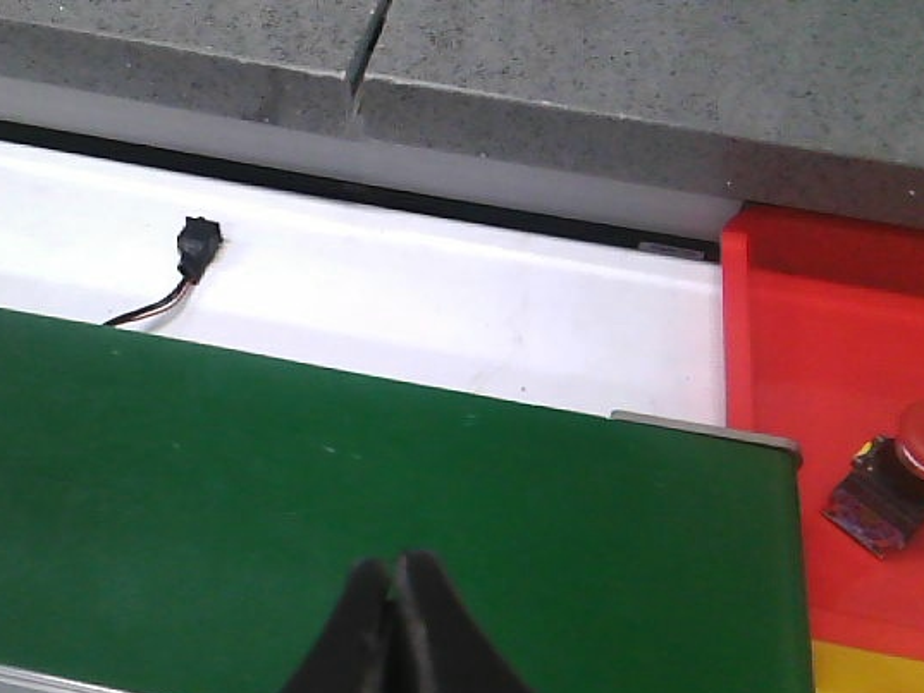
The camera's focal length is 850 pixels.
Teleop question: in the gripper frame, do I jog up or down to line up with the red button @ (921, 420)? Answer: Down.
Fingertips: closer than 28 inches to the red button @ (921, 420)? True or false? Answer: True.
